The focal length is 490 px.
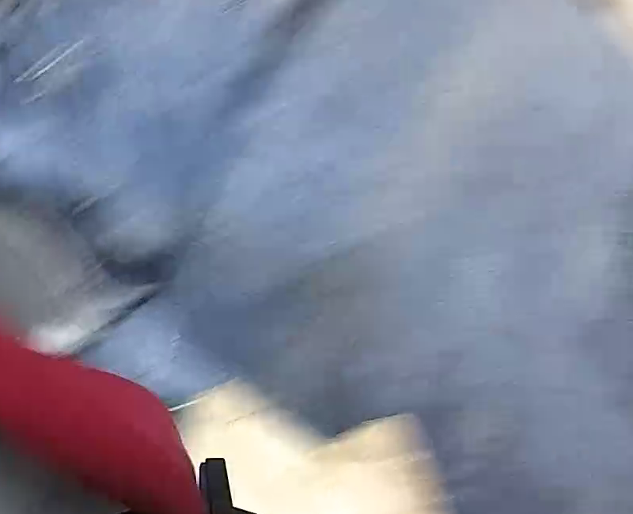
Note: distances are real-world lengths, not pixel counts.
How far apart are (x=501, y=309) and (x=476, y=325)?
2.1 centimetres

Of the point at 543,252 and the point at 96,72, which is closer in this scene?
the point at 96,72

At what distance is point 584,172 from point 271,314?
0.783 ft

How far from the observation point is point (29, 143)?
0.635ft

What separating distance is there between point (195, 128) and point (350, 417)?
0.611 feet

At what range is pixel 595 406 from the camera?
0.32 m

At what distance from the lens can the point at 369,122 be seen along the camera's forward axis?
0.905 ft

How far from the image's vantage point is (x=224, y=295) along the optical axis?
0.878ft

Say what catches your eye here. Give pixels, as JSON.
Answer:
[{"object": "red shirt", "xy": [20, 374]}]

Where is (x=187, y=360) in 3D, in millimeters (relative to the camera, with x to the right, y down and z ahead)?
(-74, 60, 274)

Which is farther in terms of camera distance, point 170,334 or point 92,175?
point 170,334

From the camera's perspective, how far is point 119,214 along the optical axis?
22.6cm

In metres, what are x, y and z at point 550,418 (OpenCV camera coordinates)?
(0.174, 0.102, 0.311)

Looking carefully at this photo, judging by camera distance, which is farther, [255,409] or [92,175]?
[255,409]

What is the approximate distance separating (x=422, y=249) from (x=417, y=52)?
0.396ft

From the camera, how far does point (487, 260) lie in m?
0.29

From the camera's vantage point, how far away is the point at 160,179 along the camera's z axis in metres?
0.23

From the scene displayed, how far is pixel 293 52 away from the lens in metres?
0.27
